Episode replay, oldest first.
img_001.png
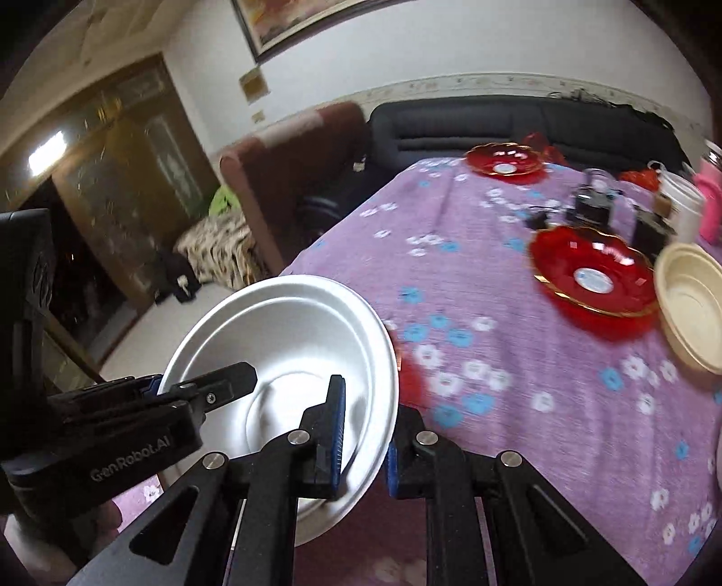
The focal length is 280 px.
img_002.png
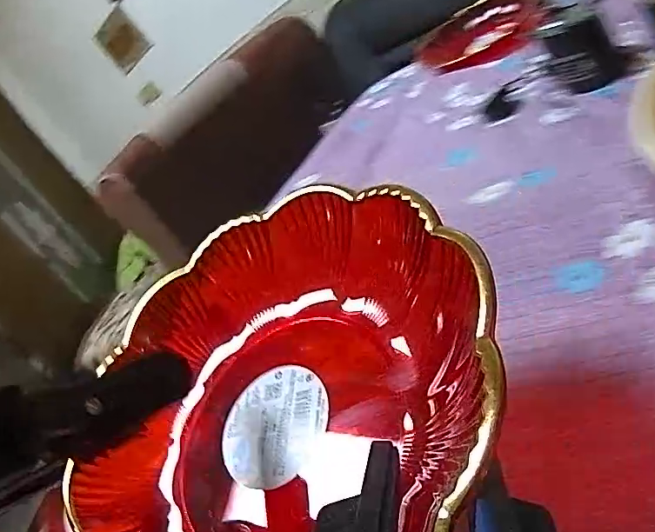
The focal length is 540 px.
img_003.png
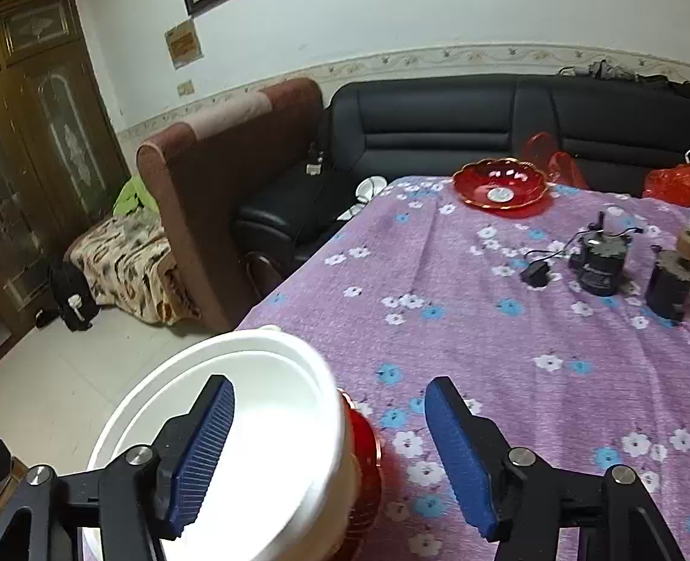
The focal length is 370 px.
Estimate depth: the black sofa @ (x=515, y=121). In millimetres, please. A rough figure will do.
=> approx. 1188 millimetres
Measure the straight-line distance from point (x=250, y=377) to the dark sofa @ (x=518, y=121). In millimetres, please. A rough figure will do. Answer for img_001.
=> approx. 1429 millimetres
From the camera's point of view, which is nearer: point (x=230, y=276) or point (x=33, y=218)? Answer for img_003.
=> point (x=230, y=276)
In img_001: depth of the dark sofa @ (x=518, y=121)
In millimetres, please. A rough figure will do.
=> approx. 890 millimetres
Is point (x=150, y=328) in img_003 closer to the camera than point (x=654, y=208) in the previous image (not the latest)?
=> no
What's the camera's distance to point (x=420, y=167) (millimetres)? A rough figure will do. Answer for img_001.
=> approx. 528 millimetres
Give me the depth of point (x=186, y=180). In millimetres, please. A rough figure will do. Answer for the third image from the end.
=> approx. 2398 millimetres
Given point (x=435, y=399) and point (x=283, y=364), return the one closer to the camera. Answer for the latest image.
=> point (x=435, y=399)
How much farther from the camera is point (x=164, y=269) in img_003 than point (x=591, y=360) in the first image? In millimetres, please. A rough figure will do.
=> 1286 millimetres
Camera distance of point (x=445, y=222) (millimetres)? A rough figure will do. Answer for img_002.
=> approx. 334 millimetres
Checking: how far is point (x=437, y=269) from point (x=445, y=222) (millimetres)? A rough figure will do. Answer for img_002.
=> approx. 200 millimetres
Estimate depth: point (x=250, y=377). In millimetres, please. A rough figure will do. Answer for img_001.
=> approx. 142 millimetres
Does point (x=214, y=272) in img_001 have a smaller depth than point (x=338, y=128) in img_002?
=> no
